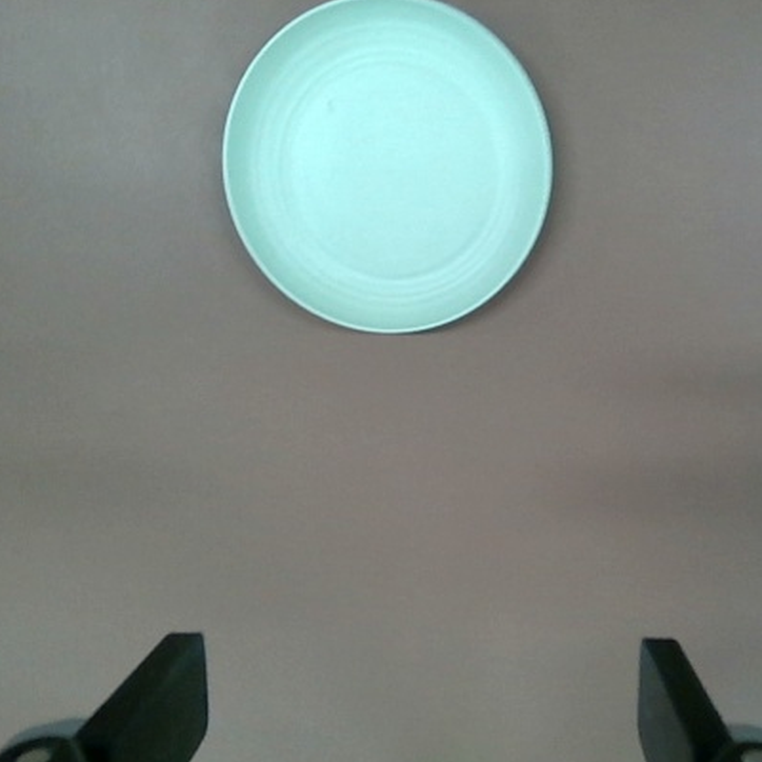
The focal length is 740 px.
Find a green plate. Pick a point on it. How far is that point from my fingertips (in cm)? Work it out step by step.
Where the fingertips would meet: pixel (430, 654), depth ≈ 16.4 cm
Green plate: pixel (389, 162), depth ≈ 52.6 cm
Ahead = object depth - fingertip depth = 52.6 - 16.4 = 36.2 cm
Right of the fingertips ≈ -5.3 cm
Down from the fingertips ≈ -21.9 cm
Distance = √(ahead² + right² + down²) = √(36.2² + (-5.3)² + (-21.9)²) = 42.6 cm
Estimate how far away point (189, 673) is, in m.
0.14
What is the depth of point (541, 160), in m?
0.51
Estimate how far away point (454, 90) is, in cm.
51.3
